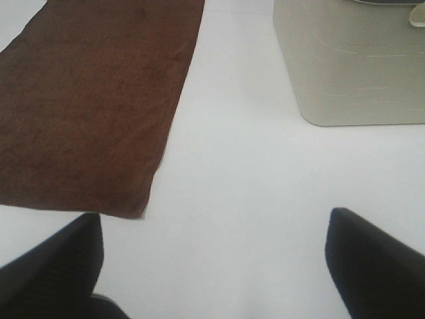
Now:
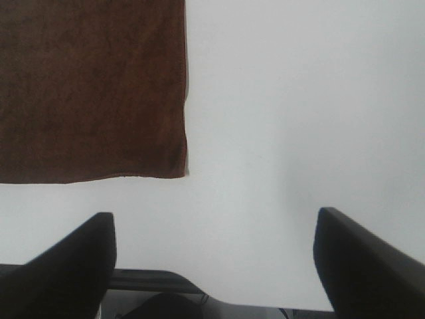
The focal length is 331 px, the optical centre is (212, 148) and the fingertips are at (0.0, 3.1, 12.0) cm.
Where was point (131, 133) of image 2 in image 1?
[108, 182]
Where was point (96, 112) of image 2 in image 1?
[85, 164]
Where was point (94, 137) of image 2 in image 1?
[76, 180]
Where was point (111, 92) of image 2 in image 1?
[102, 154]
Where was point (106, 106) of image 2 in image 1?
[95, 162]
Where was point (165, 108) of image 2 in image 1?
[140, 171]
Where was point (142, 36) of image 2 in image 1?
[138, 127]
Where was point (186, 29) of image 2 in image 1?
[170, 131]
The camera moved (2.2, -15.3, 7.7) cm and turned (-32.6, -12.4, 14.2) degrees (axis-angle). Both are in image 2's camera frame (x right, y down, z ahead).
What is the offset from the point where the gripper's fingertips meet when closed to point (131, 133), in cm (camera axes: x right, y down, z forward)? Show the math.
In image 1: (108, 182)
Lens distortion: small
Without the rotation = (108, 182) rotated by (32.6, 12.4, -14.2) degrees = (165, 4)
Shift in y = 4 - 133 = -129 px
Pixels from centre = 4 - 148 = -144 px
Depth = (focal length * move down - pixels from centre * move ahead) / shift = (331 * (-15.3) - (-144) * 7.7) / (-129) = (-5064.3 - (-1108.8)) / (-129) = -3955.5 / (-129) = 30.7 cm
Right of the camera = (x - centre x) * depth / focal length = (131 - 212) * 30.7 / 331 = -7.5 cm
Down from the camera = (y - centre y) * depth / focal length = (133 - 148) * 30.7 / 331 = -1.4 cm
Offset = (right, down, depth) - fingertips = (-7.5, -1.4, 30.7) - (0.0, 3.1, 12.0) = (-7.5, -4.5, 18.7) cm
Between the fingers? no
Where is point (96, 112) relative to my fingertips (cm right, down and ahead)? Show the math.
In image 1: (85, 164)
Lens distortion: small
Without the rotation = (85, 164) rotated by (32.6, 12.4, -14.2) degrees = (136, -9)
Shift in y = -9 - 112 = -121 px
Pixels from centre = -9 - 148 = -157 px
Depth = (focal length * move down - pixels from centre * move ahead) / shift = (331 * (-15.3) - (-157) * 7.7) / (-121) = (-5064.3 - (-1208.9)) / (-121) = -3855.4 / (-121) = 31.9 cm
Right of the camera = (x - centre x) * depth / focal length = (96 - 212) * 31.9 / 331 = -11.2 cm
Down from the camera = (y - centre y) * depth / focal length = (112 - 148) * 31.9 / 331 = -3.5 cm
Offset = (right, down, depth) - fingertips = (-11.2, -3.5, 31.9) - (0.0, 3.1, 12.0) = (-11.2, -6.6, 19.9) cm
Between the fingers? no
